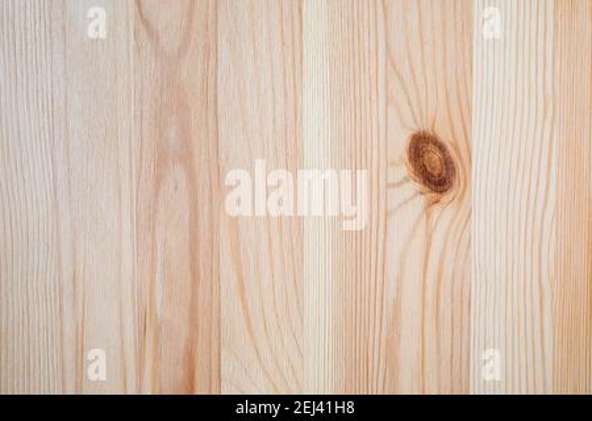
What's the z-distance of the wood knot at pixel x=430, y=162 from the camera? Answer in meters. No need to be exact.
About 0.20 m.
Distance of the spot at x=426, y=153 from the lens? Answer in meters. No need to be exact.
About 0.20 m.
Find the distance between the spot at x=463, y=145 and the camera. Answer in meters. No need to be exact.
About 0.20 m.
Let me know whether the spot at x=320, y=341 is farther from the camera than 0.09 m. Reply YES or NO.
YES.
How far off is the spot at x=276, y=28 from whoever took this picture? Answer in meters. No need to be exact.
About 0.20 m.
